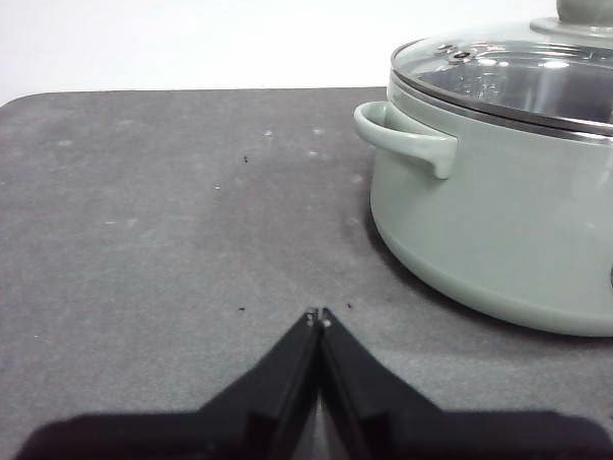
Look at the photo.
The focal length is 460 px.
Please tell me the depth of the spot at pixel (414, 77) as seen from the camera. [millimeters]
273 millimeters
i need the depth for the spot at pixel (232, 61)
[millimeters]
730 millimeters
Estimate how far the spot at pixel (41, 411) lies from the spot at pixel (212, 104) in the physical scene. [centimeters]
51.2 centimeters
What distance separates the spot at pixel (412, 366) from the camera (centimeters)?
26.6 centimeters
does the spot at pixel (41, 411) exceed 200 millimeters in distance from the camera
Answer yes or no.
yes
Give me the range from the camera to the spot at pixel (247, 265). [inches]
13.6 inches
